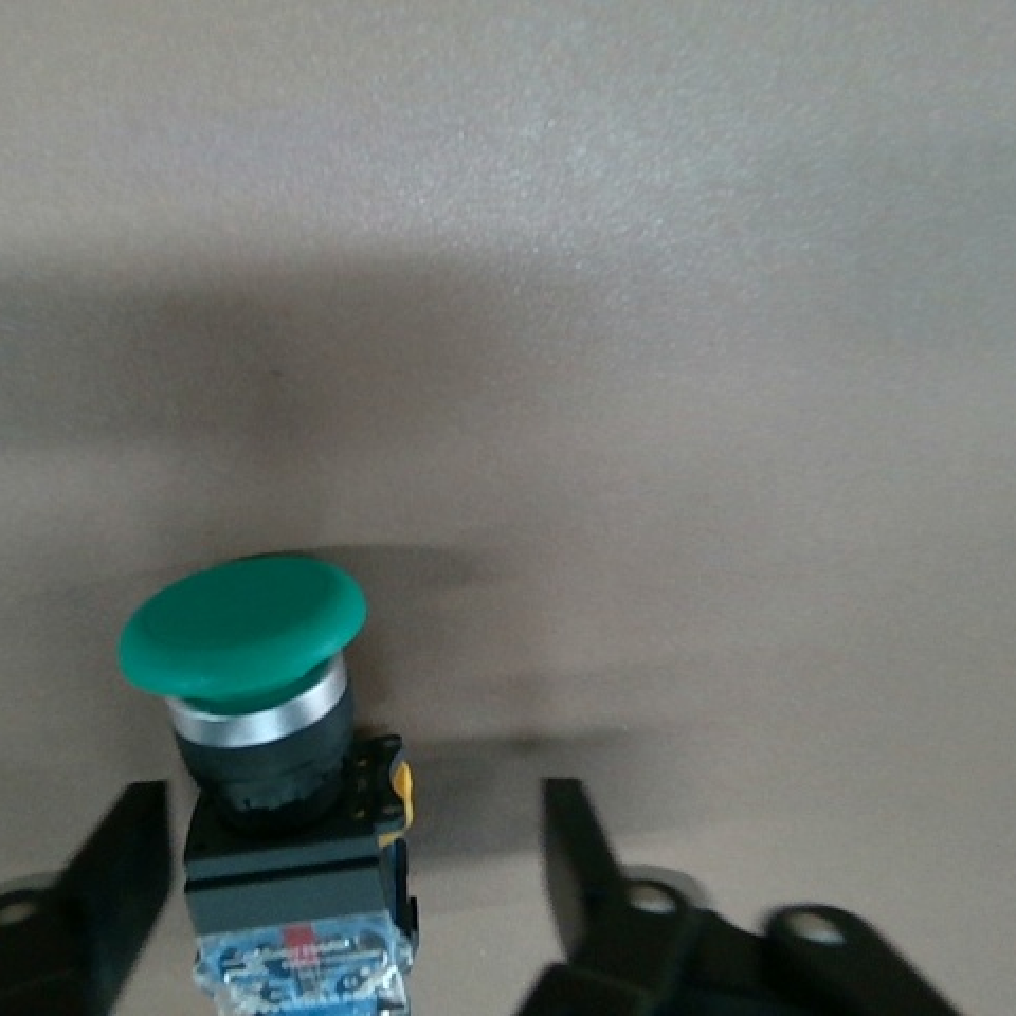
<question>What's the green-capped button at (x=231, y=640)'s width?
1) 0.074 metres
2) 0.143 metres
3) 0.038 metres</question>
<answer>3</answer>
